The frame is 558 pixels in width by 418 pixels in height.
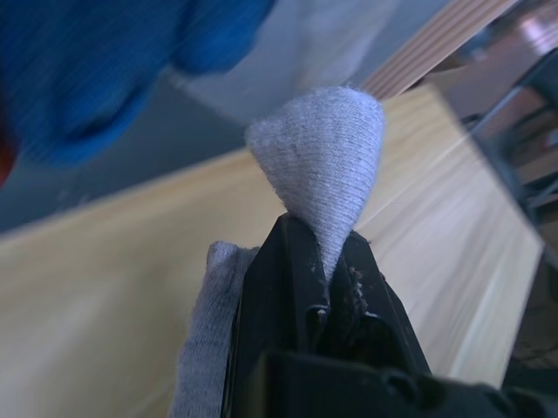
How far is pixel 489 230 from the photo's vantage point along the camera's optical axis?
395 millimetres

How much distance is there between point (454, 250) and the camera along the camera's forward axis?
0.356 metres

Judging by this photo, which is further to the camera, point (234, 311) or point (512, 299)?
point (512, 299)

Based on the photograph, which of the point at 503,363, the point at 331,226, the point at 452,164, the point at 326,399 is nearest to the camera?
the point at 326,399

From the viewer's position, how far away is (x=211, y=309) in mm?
78

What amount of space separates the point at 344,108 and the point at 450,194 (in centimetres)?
37.6

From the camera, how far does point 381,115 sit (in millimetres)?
78

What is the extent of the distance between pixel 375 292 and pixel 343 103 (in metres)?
0.041

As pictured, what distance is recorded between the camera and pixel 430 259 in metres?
0.334

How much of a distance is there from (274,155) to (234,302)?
1.36 inches

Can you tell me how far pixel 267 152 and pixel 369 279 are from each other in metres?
0.037

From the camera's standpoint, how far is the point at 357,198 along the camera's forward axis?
7.1cm

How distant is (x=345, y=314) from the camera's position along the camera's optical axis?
0.062m

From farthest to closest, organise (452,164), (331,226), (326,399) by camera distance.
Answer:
(452,164)
(331,226)
(326,399)

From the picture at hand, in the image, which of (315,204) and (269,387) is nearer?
(269,387)

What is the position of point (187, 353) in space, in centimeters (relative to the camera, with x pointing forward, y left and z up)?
(7.8, 2.0, -3.3)

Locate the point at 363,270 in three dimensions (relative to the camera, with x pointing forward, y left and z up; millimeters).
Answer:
(66, -16, -12)

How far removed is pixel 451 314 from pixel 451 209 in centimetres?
12.7

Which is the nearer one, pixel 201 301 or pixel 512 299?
pixel 201 301

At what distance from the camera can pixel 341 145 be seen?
0.234 ft

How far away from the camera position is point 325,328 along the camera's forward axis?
6.3 cm

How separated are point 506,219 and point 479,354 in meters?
0.192

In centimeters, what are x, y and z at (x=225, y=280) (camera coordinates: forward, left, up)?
(7.9, 1.2, -1.6)
